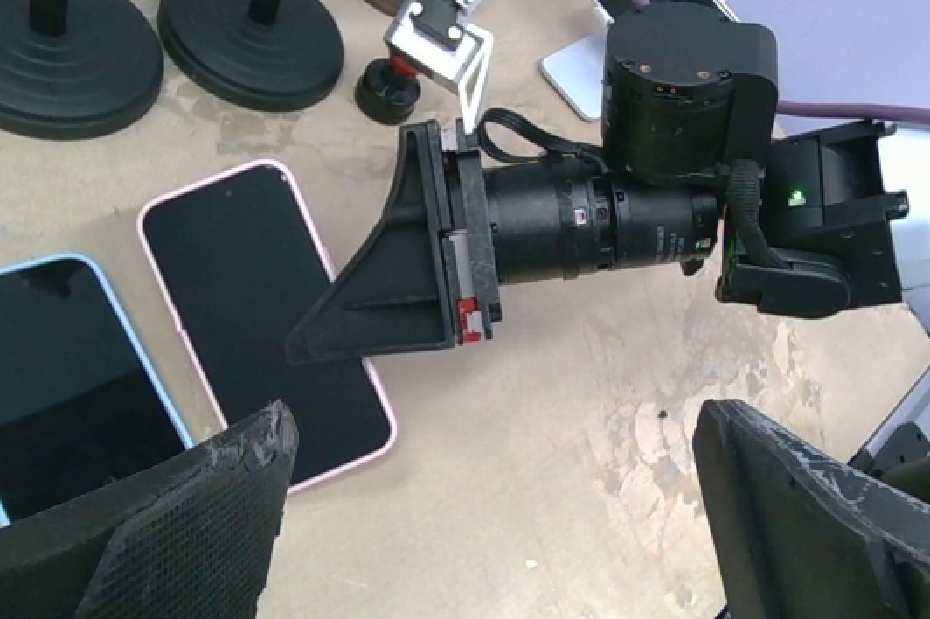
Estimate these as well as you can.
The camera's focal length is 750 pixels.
<question>Should someone behind the camera, looking the same way, grab the pink-cased phone with their right or left hand if they want to reach across their body? Answer in JSON.</question>
<answer>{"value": "right"}</answer>
<question>Mirror this picture across its vertical midline: is the phone stand located at (35,51) now right or left of centre? Answer in JSON.</question>
<answer>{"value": "right"}</answer>
<question>Sliding the camera sideways to get the pink-cased phone out of the shot quickest, which way should it move, right or left? Answer in JSON.</question>
<answer>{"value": "right"}</answer>
<question>Suppose the phone stand located at (35,51) gets bumped leftward in the photo. Does that move it toward the centre? Answer in JSON.</question>
<answer>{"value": "no"}</answer>
